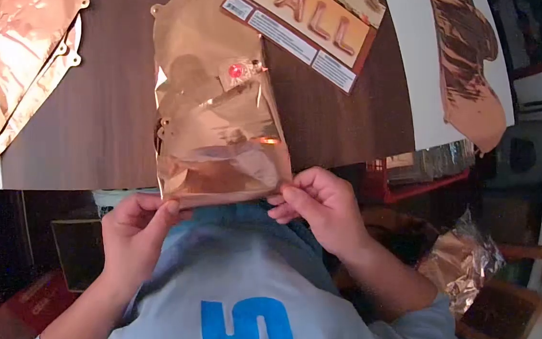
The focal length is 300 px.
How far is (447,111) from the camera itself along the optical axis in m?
0.410

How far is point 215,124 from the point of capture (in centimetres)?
30.7

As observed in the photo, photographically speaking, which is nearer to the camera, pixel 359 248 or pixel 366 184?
pixel 359 248

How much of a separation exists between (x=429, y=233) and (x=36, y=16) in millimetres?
1044

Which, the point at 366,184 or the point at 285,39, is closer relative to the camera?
the point at 285,39

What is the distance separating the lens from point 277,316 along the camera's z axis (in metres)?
0.245

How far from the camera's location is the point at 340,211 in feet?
1.041

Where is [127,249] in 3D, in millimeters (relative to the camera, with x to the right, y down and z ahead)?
(-138, 86, 266)

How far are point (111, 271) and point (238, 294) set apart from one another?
0.135m

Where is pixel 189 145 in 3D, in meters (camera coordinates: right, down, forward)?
(-0.085, -0.025, 0.303)

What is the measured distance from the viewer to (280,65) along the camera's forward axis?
13.26 inches

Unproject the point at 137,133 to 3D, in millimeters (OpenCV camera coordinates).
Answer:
(-147, -37, 301)

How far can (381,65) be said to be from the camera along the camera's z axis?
36.8cm

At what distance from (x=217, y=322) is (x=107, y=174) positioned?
0.661 ft

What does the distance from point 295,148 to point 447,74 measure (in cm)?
29.6

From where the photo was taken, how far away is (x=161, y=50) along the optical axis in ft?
0.978

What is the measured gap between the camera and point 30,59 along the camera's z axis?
0.834 feet

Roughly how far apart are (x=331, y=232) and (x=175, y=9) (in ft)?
1.021

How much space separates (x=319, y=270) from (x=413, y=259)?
653 mm

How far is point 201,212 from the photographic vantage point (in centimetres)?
45.5
